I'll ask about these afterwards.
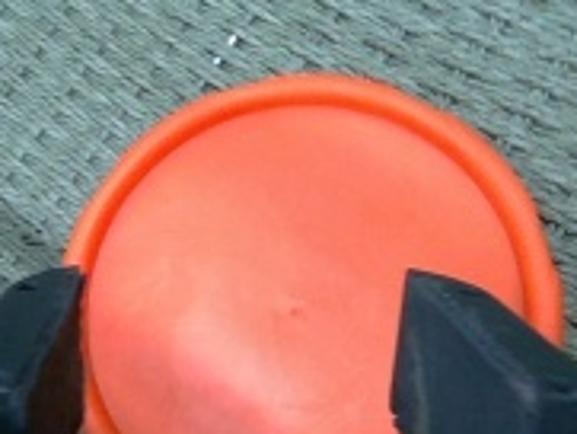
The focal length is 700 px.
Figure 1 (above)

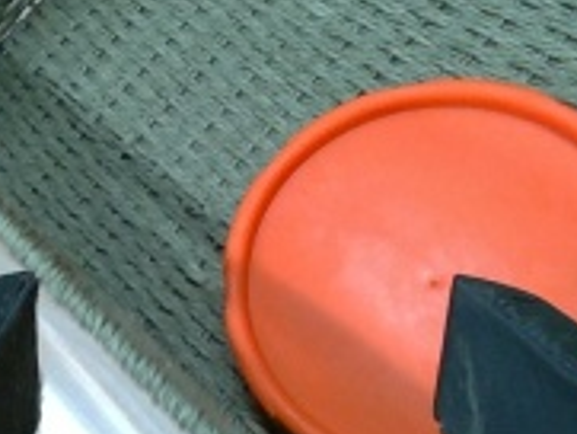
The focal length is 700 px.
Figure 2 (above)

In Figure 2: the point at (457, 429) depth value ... 0.10 m.
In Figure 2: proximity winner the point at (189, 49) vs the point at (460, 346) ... The point at (460, 346).
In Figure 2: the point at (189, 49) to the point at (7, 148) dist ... 0.11 m.
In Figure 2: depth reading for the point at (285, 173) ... 0.28 m.
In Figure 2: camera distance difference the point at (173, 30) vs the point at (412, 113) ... 0.07 m.
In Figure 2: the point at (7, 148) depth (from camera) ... 0.34 m.
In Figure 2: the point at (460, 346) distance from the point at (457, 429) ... 0.01 m.
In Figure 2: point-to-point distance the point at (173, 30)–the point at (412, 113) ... 0.14 m.
